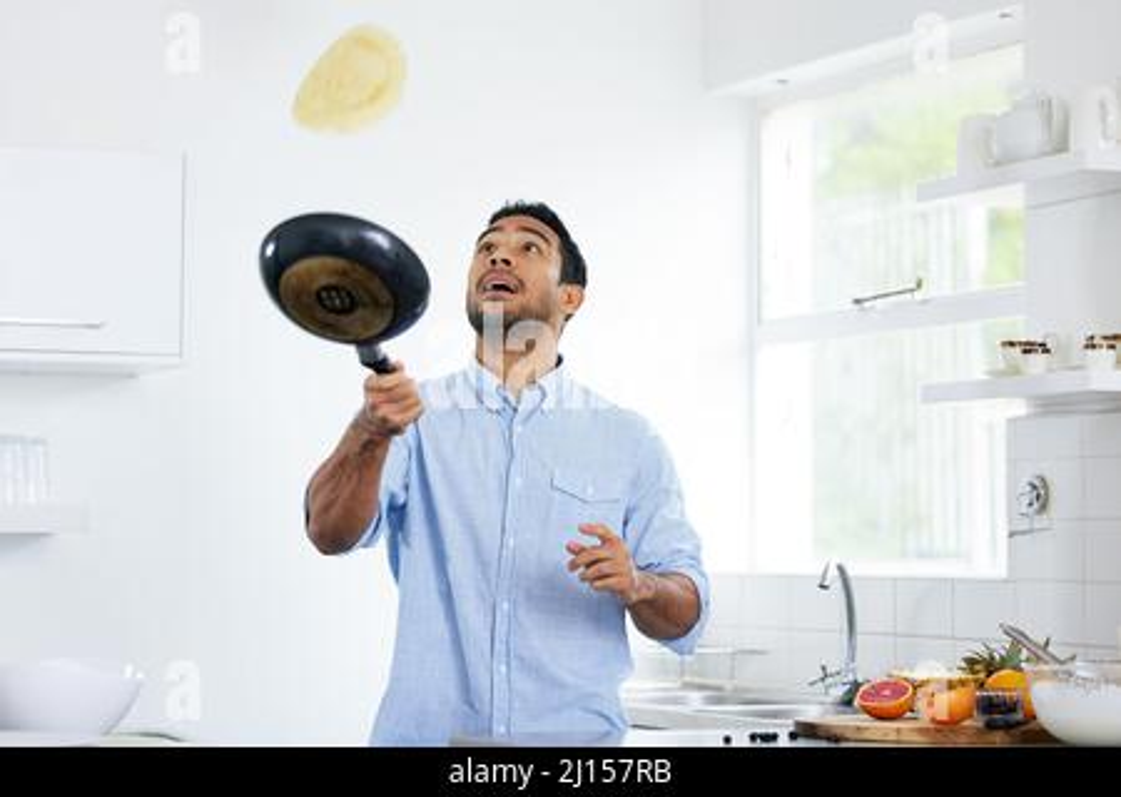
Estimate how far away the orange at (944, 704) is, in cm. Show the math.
Opposite edges: (920, 703), (975, 703)
Actual size ~ 6.9 cm
Apparent size = 975 - 920 = 55 px
Focal length ~ 2100 px
Distance from the camera = focal length * actual size / apparent size = 2100 * 6.9 / 55 = 263.5 cm
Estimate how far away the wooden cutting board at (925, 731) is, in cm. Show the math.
Opposite edges: (794, 726), (1051, 736)
Actual size ~ 32.2 cm
Apparent size = sqrt((1051 - 794)**2 + (736 - 726)**2) = 257 px
Distance from the camera = focal length * actual size / apparent size = 2100 * 32.2 / 257 = 263.1 cm
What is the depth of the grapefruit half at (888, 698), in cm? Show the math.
Opposite edges: (855, 698), (914, 698)
Actual size ~ 7.8 cm
Apparent size = 914 - 855 = 59 px
Distance from the camera = focal length * actual size / apparent size = 2100 * 7.8 / 59 = 277.6 cm
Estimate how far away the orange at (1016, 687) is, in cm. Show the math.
Opposite edges: (985, 680), (1035, 715)
Actual size ~ 7.8 cm
Apparent size = sqrt((1035 - 985)**2 + (715 - 680)**2) = 61 px
Distance from the camera = focal length * actual size / apparent size = 2100 * 7.8 / 61 = 268.5 cm
